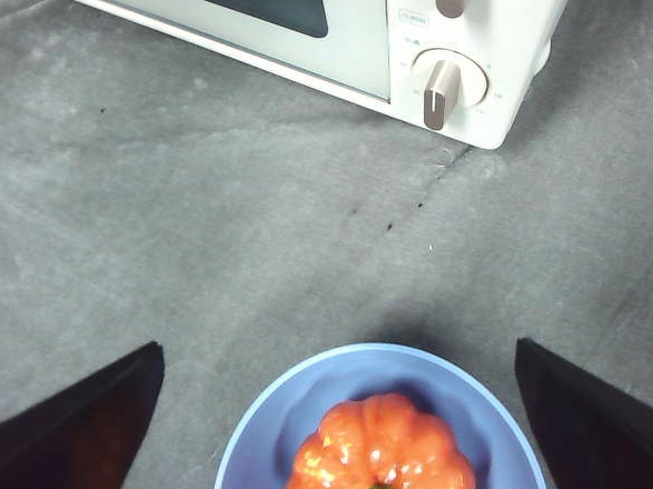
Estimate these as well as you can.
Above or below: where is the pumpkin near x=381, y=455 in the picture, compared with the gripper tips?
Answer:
In the picture, the pumpkin near x=381, y=455 is below the gripper tips.
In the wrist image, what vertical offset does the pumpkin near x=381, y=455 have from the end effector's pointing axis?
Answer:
The up/down move of the end effector in its own frame that lines it up with the pumpkin near x=381, y=455 is 8.1 cm down.
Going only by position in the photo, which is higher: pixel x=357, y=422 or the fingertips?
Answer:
The fingertips are higher in the photo.
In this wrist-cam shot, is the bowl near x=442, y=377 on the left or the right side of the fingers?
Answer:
The bowl near x=442, y=377 lies to the gripper's right.
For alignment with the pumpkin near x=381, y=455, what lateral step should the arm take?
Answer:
For the fingers to line up with the pumpkin near x=381, y=455, the hand should shift 1.6 cm to the right.
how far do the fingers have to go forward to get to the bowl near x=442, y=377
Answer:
Measured along the approach axis, the fingertips are short of the bowl near x=442, y=377 by 8.1 cm.
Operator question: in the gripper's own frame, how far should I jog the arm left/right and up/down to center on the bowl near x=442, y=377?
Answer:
The alignment correction needed for the bowl near x=442, y=377 in the gripper's frame is 4.5 cm to the right and 6.7 cm down.
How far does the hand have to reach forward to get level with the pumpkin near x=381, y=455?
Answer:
Measured along the approach axis, the fingertips are short of the pumpkin near x=381, y=455 by 5.0 cm.
